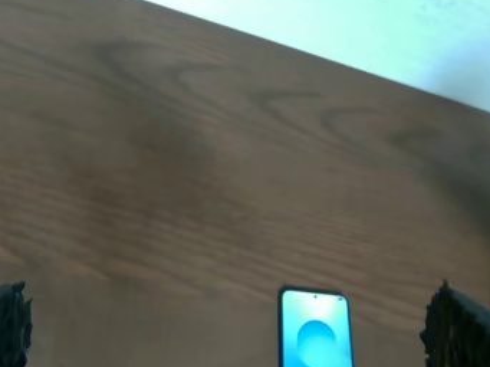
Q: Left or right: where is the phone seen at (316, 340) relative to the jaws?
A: right
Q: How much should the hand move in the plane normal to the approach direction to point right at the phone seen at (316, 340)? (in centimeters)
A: right: 8.1 cm / down: 29.1 cm
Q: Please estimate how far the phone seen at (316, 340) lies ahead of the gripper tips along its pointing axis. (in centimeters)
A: about 25.0 cm
